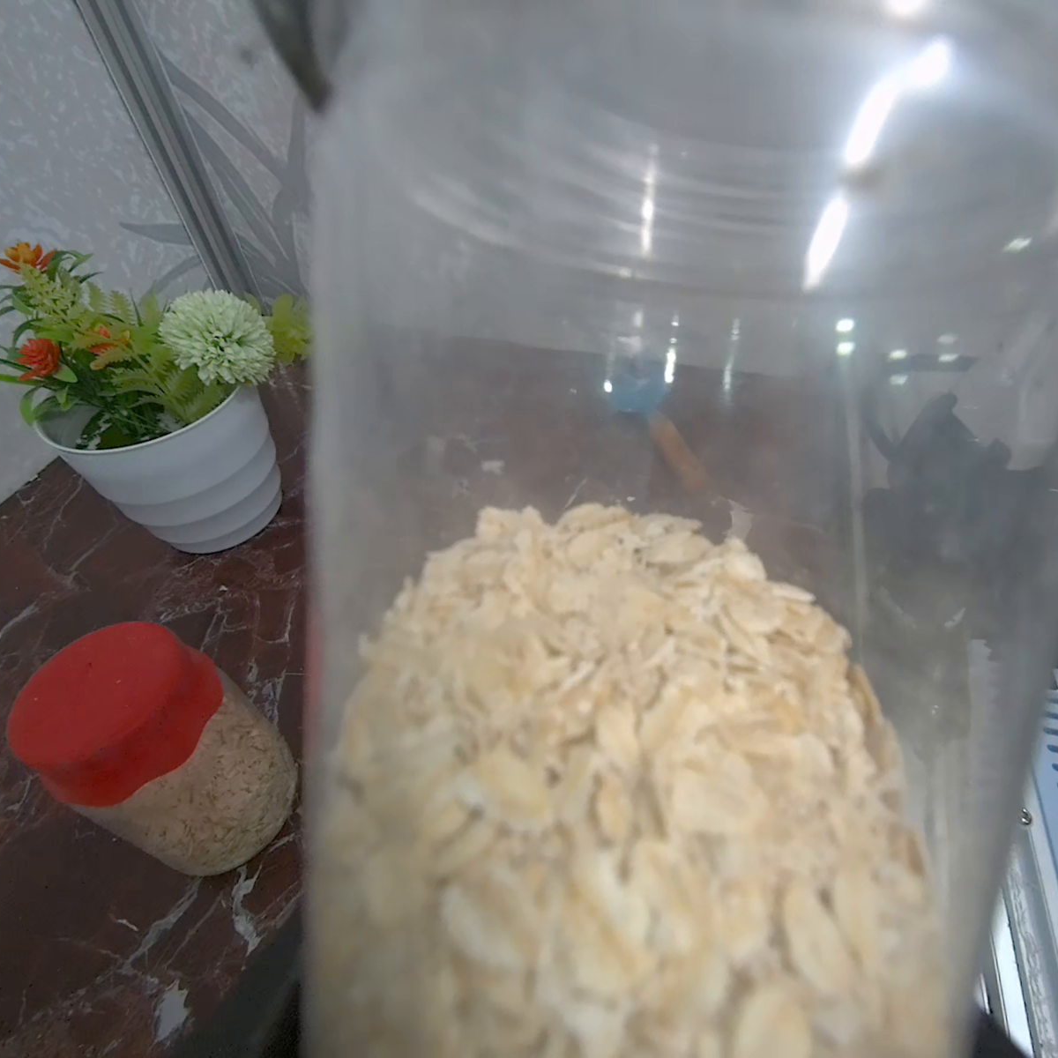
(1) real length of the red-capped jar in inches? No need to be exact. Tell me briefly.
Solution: I make the red-capped jar about 5 inches.
